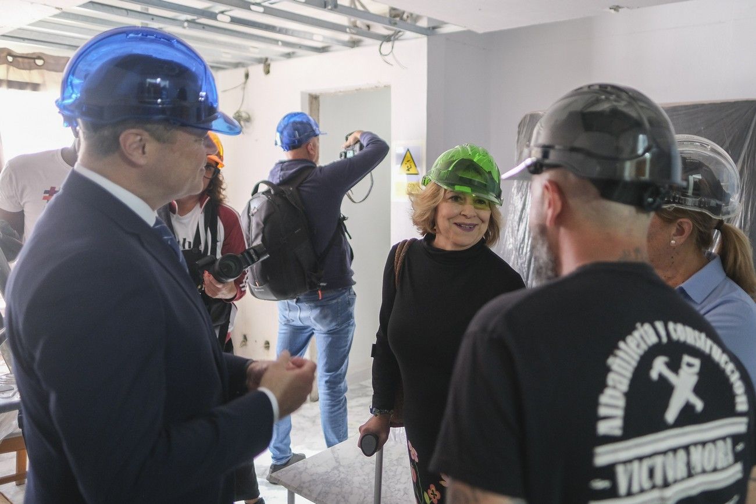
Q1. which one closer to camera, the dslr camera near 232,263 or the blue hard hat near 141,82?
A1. the blue hard hat

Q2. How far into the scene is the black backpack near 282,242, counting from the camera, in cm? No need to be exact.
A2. 315 centimetres

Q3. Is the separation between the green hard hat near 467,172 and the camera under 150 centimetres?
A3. no

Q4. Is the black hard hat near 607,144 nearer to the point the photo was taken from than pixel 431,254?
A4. yes

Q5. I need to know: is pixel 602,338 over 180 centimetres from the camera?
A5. no

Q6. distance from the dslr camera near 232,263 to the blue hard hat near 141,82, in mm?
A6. 1155 millimetres

